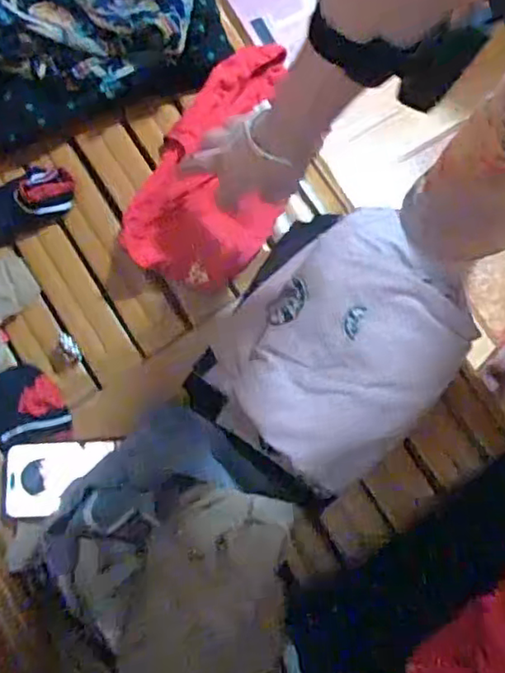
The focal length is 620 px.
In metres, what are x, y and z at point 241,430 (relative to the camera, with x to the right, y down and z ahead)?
(-0.011, 0.094, 0.619)

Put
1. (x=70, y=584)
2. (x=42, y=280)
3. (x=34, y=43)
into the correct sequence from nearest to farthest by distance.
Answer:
(x=70, y=584), (x=34, y=43), (x=42, y=280)

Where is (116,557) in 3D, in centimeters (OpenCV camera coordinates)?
(-12.6, 20.5, 57.2)

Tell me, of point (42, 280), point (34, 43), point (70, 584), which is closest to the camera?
point (70, 584)

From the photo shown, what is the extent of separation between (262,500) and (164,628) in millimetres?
142

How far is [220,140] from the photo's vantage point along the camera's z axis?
554 millimetres

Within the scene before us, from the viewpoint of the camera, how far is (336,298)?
581mm

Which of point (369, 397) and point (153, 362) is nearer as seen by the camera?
point (369, 397)

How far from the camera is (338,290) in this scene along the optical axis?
0.581 m

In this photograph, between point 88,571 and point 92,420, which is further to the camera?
point 92,420

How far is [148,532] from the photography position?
58.3 centimetres

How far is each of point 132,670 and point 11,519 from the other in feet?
0.653

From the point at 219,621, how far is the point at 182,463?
14.6 centimetres

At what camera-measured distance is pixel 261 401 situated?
1.873ft

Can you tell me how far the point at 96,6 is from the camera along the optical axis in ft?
2.090

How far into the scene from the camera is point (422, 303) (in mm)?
599

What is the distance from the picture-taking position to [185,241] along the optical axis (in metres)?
0.646

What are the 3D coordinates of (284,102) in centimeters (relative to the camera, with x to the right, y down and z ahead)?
(2.6, -19.2, 50.7)

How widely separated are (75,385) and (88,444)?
0.065m

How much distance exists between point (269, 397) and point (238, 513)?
11.7 cm

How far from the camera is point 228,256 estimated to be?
2.162 feet

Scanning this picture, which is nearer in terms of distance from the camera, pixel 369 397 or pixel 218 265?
pixel 369 397

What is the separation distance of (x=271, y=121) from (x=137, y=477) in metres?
0.354
